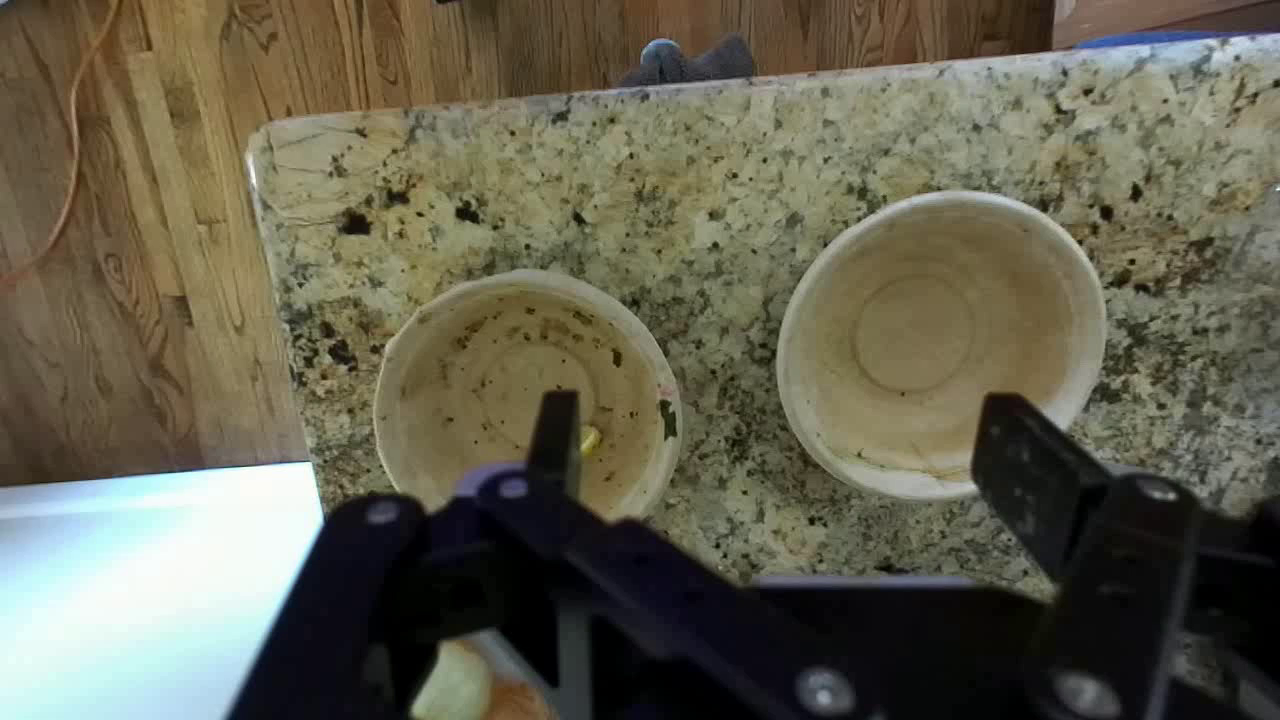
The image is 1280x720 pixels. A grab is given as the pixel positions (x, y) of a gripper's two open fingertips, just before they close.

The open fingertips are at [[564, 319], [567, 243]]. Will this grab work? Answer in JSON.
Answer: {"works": true}

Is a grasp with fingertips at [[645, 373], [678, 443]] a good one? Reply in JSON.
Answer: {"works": false, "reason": "too_narrow"}

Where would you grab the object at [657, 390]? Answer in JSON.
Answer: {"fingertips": [[495, 233], [497, 342]]}

